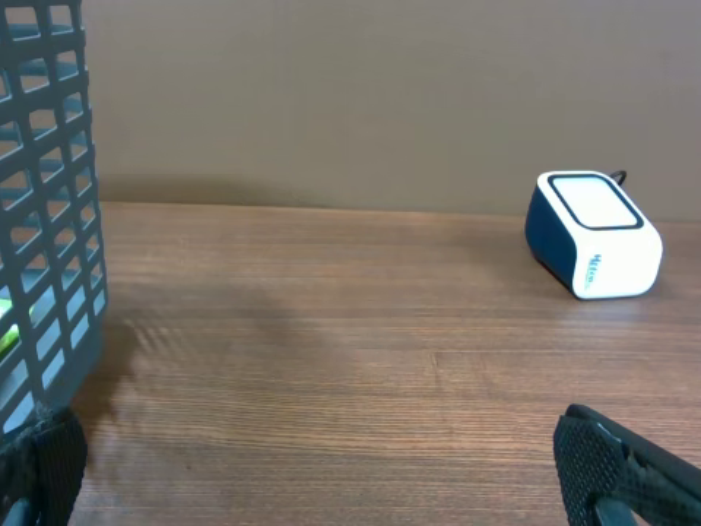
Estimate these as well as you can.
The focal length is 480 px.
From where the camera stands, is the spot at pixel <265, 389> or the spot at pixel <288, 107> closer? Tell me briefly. Should be the spot at pixel <265, 389>.
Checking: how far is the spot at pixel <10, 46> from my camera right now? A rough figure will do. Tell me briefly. Somewhere near 184 mm.
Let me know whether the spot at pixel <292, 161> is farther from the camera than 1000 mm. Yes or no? No.
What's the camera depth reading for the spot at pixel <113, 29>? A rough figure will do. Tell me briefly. Close to 516 mm.
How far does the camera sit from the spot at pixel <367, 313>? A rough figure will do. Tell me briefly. Looks like 427 mm.
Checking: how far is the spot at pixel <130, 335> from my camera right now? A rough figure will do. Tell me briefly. 379 mm or so.
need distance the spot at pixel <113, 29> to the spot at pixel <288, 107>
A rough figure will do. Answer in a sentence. I get 213 mm.
